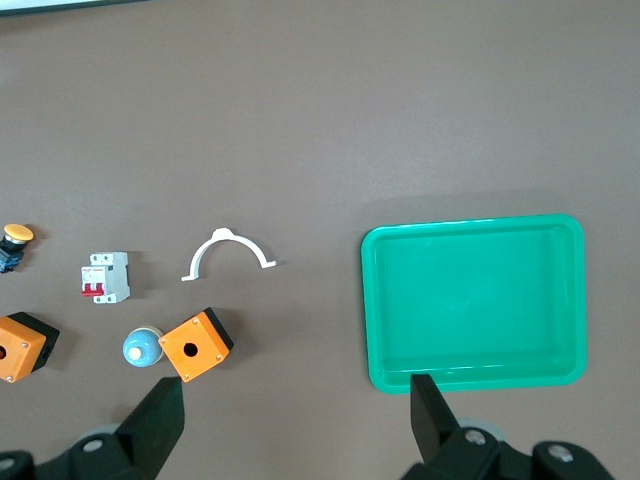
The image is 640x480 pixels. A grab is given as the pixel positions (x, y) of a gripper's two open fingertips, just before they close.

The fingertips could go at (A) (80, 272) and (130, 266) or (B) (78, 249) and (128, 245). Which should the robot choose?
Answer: A

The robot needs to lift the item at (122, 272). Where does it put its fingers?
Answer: [[76, 272], [131, 280]]

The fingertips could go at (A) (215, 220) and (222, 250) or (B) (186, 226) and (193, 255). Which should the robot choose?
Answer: A

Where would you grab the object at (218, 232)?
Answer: [[221, 222], [225, 245]]

